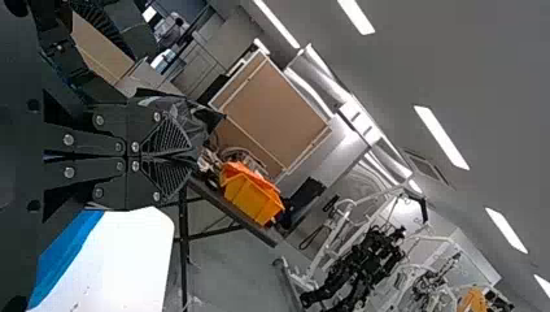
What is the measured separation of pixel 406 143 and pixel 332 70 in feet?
5.980

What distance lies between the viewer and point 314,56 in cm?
447.1

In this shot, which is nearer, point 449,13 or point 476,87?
point 449,13

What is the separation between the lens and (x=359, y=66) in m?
3.910

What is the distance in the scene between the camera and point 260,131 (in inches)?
146.12

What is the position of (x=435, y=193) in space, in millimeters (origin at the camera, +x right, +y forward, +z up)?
(3299, 5933, -811)

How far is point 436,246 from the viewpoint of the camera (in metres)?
5.694

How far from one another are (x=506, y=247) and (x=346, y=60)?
477.8 centimetres

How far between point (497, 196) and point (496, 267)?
4.412 m

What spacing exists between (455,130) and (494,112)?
80.8 centimetres

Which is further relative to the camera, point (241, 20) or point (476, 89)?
point (241, 20)

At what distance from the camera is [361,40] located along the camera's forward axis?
3.310m

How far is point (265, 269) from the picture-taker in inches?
121.92

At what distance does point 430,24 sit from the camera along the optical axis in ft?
7.573

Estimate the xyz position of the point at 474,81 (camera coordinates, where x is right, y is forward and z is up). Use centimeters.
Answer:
(170.4, 244.4, 64.3)

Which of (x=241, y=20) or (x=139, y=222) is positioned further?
(x=241, y=20)

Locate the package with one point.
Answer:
(184, 112)

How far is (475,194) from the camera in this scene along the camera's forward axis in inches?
174.85
